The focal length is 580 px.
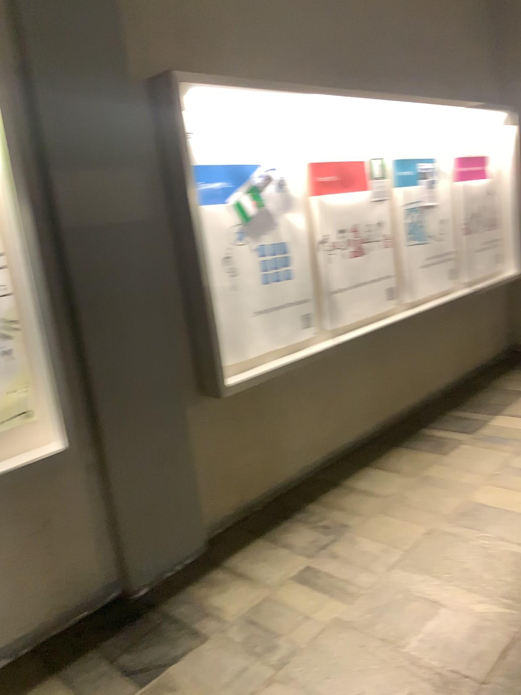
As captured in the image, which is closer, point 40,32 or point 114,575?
point 40,32

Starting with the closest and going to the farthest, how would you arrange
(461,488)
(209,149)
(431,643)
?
1. (431,643)
2. (209,149)
3. (461,488)

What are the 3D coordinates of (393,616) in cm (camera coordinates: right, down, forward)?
(51, 105, 220)

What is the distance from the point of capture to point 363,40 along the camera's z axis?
3844 millimetres

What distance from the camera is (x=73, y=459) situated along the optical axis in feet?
7.71

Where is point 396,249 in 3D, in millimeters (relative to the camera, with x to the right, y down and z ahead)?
(920, -605, 3896)

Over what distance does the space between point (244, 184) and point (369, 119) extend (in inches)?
47.6

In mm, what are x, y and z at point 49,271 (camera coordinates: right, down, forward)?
(-814, -264, 2244)

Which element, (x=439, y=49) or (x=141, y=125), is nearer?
(x=141, y=125)

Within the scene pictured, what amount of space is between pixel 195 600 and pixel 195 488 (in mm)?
494

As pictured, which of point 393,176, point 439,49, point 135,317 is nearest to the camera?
point 135,317

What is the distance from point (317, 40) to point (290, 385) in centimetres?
211

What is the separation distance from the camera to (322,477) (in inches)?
135

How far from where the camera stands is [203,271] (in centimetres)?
267

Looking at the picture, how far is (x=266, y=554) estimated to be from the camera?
8.95 ft

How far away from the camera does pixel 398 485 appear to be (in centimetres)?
322

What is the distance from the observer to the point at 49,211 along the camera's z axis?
223 centimetres

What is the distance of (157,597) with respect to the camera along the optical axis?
8.28 ft

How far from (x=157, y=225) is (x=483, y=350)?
3.18 meters

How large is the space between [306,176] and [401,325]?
4.36 ft

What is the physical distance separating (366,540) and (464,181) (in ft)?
9.18

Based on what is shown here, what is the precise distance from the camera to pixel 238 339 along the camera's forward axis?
121 inches

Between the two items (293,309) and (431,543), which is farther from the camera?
(293,309)
